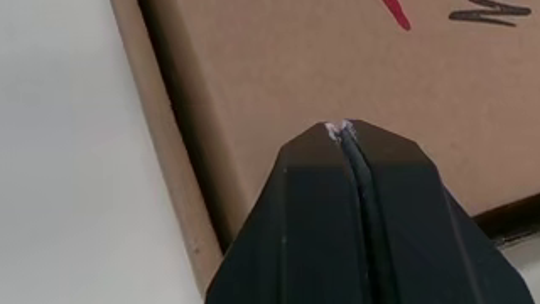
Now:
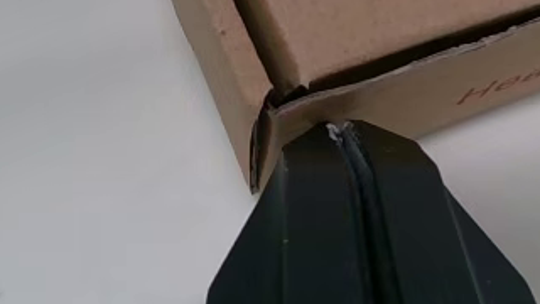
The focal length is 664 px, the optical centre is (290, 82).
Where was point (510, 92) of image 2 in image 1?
hidden
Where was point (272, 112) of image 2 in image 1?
hidden
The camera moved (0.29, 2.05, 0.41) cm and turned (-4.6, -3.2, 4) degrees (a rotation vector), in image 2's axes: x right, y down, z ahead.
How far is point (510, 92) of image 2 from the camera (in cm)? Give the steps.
In image 1: hidden, so can't triangulate
Depth ≈ 13.2 cm
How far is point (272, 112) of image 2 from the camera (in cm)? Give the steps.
In image 1: hidden, so can't triangulate
Depth ≈ 9.3 cm
